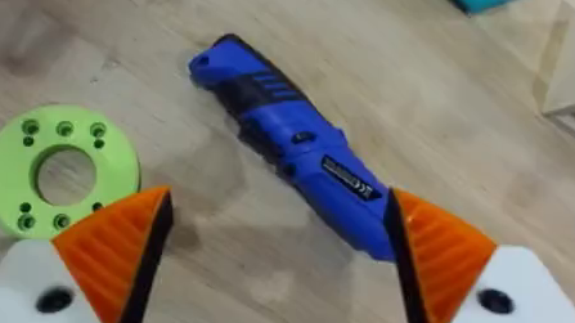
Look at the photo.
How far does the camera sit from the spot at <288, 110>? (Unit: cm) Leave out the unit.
31.2
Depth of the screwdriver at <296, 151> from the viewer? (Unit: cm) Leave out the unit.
30.9
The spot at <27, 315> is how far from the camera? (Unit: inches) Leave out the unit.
4.3
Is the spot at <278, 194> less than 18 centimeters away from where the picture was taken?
No.
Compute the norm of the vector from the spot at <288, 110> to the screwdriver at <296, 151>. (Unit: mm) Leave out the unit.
28
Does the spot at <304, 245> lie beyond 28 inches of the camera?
No.
